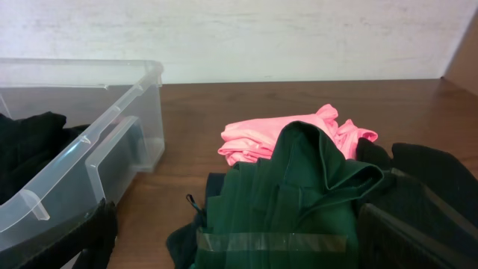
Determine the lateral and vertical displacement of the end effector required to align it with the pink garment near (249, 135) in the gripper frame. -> right by 1.7 cm / down by 7.8 cm
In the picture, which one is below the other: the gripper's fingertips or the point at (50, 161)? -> the gripper's fingertips
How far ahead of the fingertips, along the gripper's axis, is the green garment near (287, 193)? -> 8.3 cm
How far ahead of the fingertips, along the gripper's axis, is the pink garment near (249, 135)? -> 24.7 cm
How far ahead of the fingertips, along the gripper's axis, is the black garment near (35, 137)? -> 19.3 cm
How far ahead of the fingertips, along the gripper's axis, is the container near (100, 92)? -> 28.8 cm
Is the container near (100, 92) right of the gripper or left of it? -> left
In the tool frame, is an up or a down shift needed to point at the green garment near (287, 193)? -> down
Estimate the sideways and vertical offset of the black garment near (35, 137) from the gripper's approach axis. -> left by 25.0 cm / down by 5.7 cm
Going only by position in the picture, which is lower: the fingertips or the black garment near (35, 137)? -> the fingertips
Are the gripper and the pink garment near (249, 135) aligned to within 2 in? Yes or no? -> no
